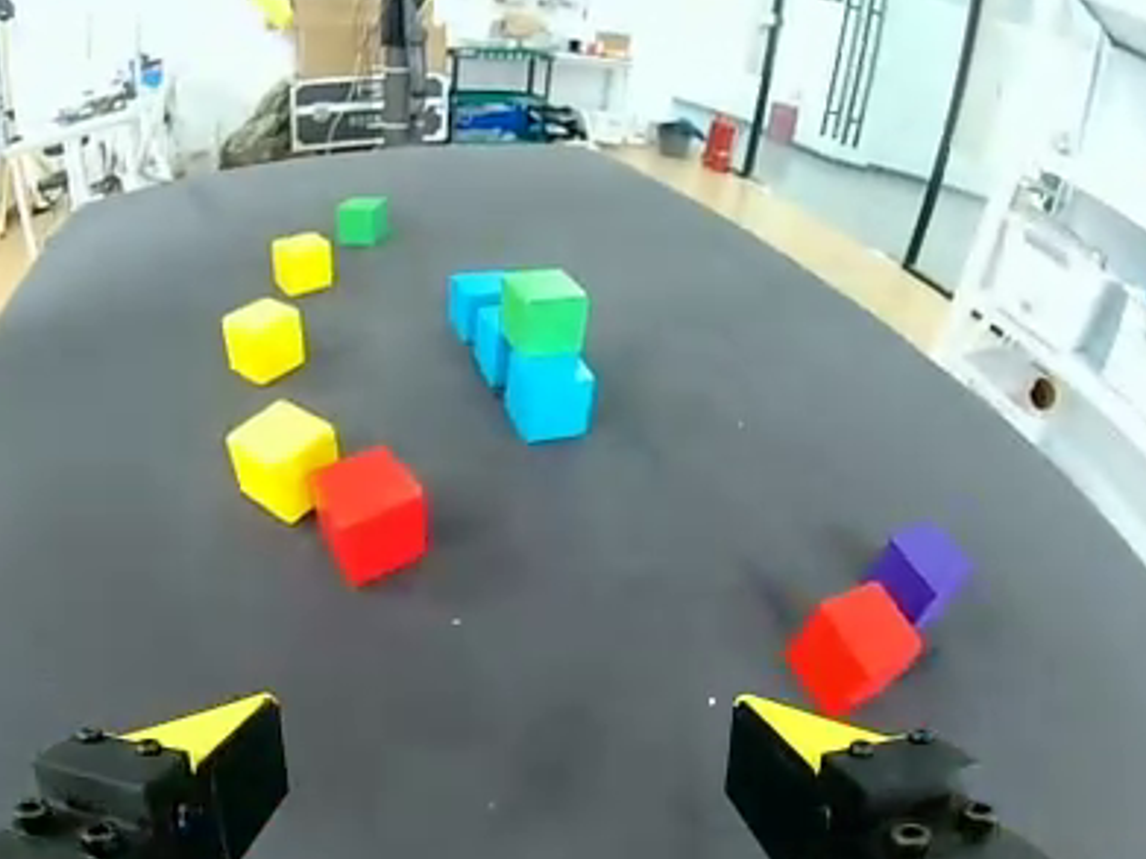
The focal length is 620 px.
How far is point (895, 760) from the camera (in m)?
0.065
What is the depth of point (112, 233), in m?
0.461
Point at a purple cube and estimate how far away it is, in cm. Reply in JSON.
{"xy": [924, 570], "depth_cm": 19.0}
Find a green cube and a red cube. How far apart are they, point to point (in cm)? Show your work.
Green cube: pixel (546, 306), depth ≈ 24.4 cm
Red cube: pixel (370, 502), depth ≈ 19.1 cm
Difference across the image ≈ 9.7 cm
Depth difference = 24.4 − 19.1 = 5.3 cm
Straight-line distance = √(difference across the image² + depth difference²) = √(9.7² + 5.3²) = 11.1 cm
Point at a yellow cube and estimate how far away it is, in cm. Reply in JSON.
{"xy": [285, 444], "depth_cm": 20.8}
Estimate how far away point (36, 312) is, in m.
0.345
